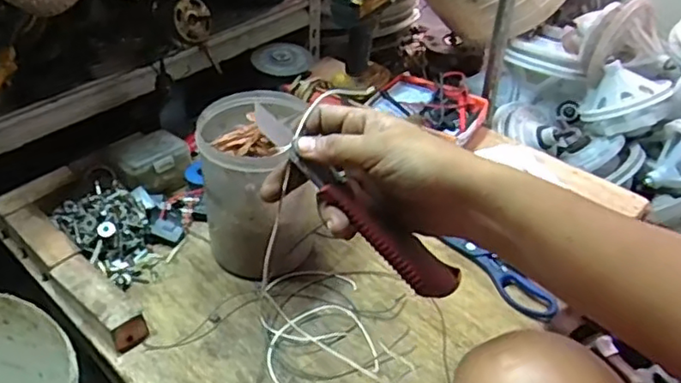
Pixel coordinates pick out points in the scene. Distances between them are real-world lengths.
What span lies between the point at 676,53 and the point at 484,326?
652mm

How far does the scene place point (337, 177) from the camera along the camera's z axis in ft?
1.34

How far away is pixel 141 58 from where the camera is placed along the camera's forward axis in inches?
36.14

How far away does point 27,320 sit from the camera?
2.059 ft

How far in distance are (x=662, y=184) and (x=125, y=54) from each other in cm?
86.7

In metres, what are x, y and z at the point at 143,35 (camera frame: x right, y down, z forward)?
(-0.314, -0.248, 0.953)

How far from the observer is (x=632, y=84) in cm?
104.9

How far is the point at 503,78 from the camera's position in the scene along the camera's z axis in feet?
3.83

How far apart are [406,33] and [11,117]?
80.9 centimetres

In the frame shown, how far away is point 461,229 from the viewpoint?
384 mm

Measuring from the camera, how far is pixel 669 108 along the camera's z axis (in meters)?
1.02

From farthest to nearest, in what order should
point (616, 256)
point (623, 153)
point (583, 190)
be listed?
point (623, 153)
point (583, 190)
point (616, 256)

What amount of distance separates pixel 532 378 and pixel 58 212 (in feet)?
1.94

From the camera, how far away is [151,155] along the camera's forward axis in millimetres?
807

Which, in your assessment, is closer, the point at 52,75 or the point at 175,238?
the point at 175,238

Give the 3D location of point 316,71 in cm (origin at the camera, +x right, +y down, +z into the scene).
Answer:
(-4.5, -21.7, 110.4)

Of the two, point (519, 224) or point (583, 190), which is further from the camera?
point (583, 190)

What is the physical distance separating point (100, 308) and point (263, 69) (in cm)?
44.8

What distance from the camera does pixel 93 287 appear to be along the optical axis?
665mm

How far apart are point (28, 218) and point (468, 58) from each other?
0.91 meters

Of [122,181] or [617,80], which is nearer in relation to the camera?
[122,181]

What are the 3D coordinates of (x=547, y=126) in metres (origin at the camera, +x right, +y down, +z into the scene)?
(0.355, -0.114, 1.088)

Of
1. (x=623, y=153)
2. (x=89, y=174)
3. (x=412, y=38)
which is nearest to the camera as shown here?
(x=89, y=174)
